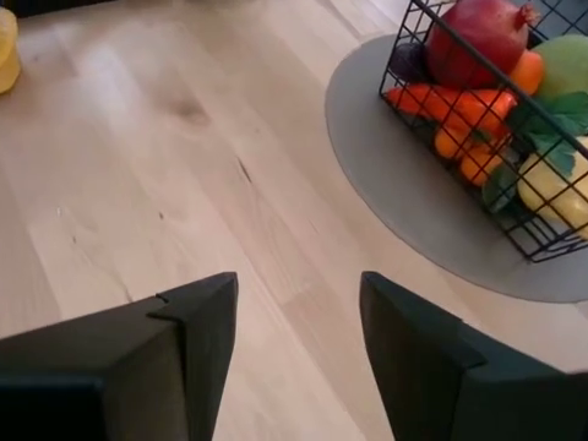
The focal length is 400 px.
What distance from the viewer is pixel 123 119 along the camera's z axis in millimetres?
369

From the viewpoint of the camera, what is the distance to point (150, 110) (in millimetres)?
382

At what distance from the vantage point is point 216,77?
1.391 ft

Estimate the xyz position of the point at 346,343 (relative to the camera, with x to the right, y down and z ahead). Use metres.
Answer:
(0.039, 0.094, 0.306)

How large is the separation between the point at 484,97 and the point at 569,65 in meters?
0.11

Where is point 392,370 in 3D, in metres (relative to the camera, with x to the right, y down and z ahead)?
(0.020, 0.031, 0.084)

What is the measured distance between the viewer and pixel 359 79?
18.64 inches

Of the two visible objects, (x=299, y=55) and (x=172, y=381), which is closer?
(x=172, y=381)

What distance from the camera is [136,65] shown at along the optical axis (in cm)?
40.8

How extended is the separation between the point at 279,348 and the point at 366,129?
25.3 cm

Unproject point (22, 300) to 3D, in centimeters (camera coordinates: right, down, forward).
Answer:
(-19.5, 5.8, 26.9)

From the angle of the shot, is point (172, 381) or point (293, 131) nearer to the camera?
point (172, 381)

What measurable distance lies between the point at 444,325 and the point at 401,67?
390mm

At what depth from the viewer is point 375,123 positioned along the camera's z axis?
0.44m

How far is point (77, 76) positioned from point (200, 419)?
0.41 m

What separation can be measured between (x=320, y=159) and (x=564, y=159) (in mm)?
197

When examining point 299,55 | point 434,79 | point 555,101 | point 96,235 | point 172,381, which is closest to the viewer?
point 172,381

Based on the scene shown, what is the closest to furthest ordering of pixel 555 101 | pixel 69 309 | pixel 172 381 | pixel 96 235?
pixel 172 381 → pixel 69 309 → pixel 96 235 → pixel 555 101

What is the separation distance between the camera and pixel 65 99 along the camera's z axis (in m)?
0.37

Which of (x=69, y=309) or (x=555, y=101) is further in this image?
(x=555, y=101)

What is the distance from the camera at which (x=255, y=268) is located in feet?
1.05

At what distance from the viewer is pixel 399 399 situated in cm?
8.1

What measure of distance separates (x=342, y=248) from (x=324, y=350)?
91 millimetres
